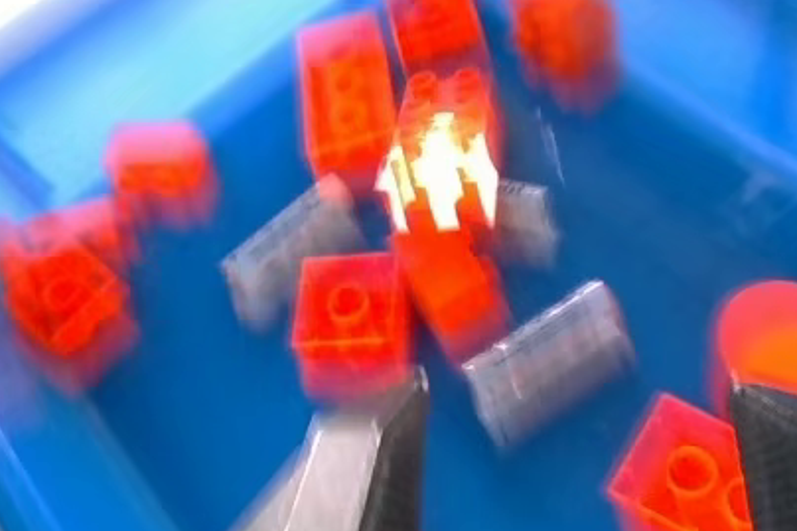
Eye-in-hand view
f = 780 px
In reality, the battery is 2 centimetres wide.
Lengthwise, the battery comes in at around 4 centimetres.
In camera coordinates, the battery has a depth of 20 centimetres.
